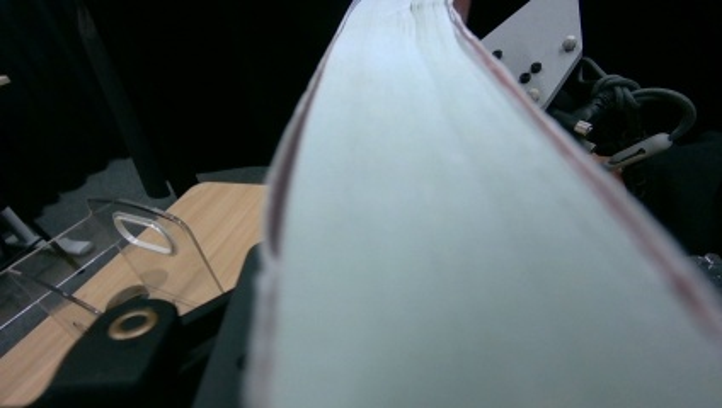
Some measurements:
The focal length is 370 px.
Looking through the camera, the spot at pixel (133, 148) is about 1.38 m away.
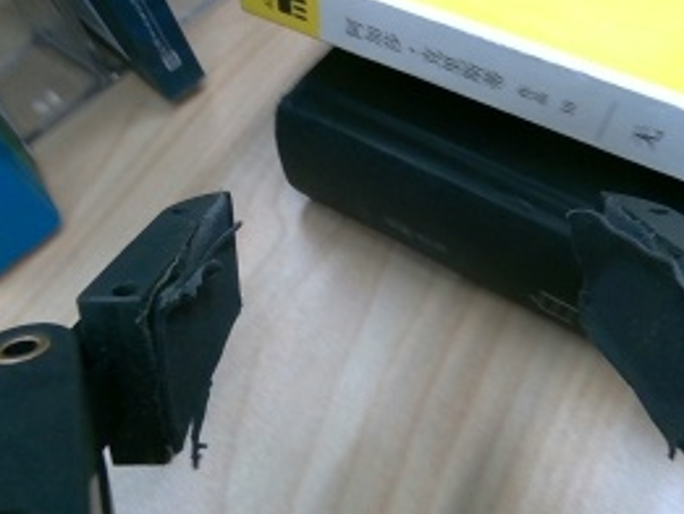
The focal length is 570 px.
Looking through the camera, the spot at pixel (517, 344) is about 0.14 m away.
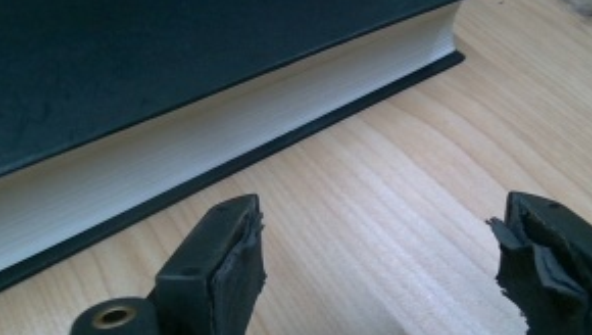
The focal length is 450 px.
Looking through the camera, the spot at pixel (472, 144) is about 0.17 m away.
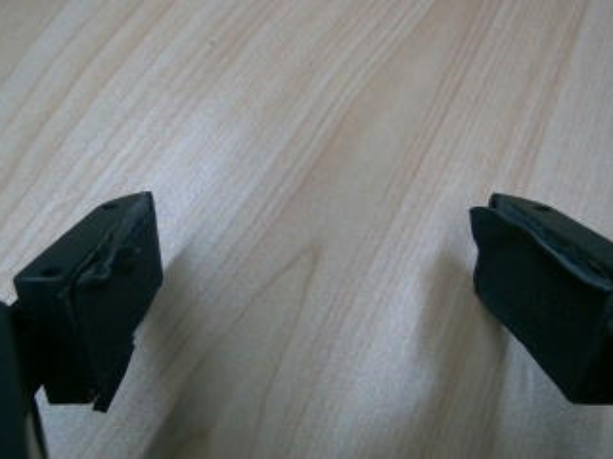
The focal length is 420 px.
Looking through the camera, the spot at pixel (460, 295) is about 0.10 m away.
